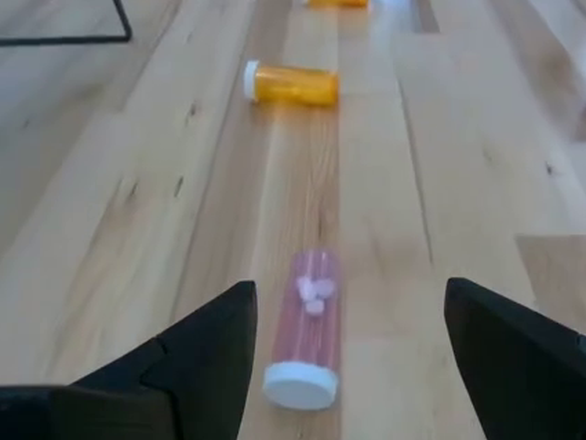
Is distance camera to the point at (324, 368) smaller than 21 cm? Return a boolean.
True
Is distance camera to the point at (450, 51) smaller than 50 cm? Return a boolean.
True
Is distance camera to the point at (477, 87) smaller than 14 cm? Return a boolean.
False
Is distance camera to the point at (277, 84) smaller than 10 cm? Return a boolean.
False
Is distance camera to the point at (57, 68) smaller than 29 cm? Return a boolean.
False
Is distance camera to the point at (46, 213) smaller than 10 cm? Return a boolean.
False
